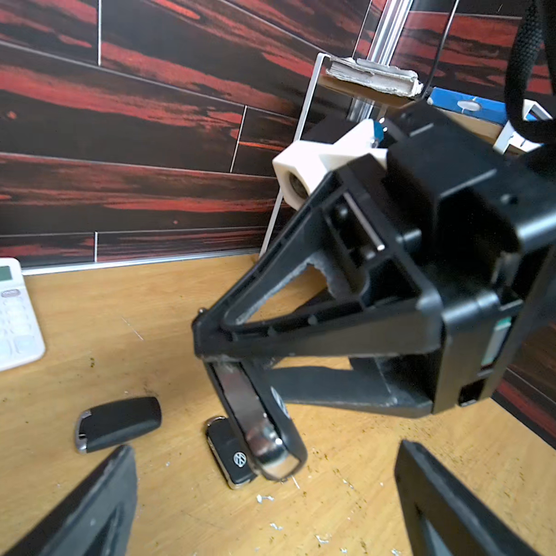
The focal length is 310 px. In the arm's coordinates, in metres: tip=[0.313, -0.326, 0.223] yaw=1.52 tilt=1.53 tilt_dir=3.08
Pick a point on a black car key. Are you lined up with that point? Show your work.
Black car key: pixel (256, 418)
Going straight down, the gripper lands at: (261, 461)
Offset right in the picture ≈ -0.003 m
Offset up in the picture ≈ 0.010 m
Picture right, in the arm's axes = (cos(yaw), sin(yaw)) = (cos(1.52), sin(1.52)) = (0.051, 0.999)
Picture up, in the arm's axes = (-sin(yaw), cos(yaw)) = (-0.999, 0.051)
Move = offset right · picture right + offset up · picture up = -0.003 · (0.051, 0.999) + 0.010 · (-0.999, 0.051) = (-0.010, -0.002) m
Target = tip + move = (0.313, -0.326) + (-0.010, -0.002) = (0.303, -0.328) m
Distance to move = √((-0.010)² + (-0.002)²) = 0.010 m
Lined up (within 0.02 m)? 0.010 < 0.02, so yes
